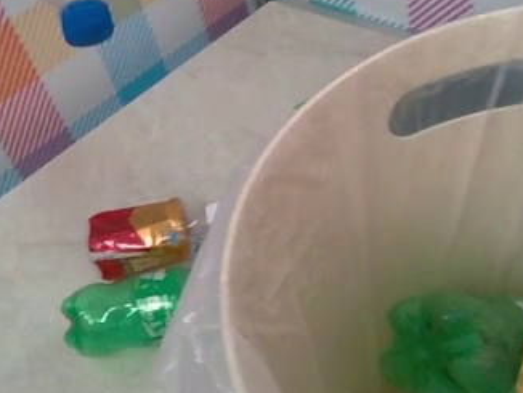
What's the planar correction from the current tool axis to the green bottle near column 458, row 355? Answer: Right by 12.4 cm and down by 15.8 cm.
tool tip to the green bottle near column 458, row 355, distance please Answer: 25.4 cm.
